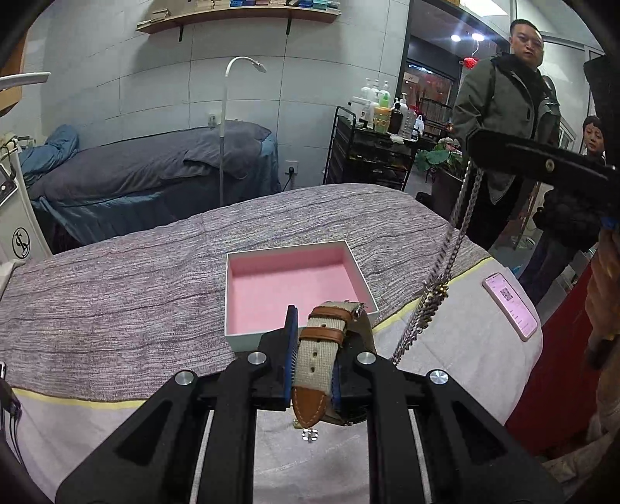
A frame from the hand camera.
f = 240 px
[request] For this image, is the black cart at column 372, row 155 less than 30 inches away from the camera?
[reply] nope
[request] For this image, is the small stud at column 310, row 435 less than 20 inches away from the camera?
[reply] yep
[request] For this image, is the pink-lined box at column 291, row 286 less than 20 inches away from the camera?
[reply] yep
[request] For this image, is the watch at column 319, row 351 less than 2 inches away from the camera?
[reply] nope
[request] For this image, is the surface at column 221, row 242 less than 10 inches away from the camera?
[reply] nope
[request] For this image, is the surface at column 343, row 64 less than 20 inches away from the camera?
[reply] nope
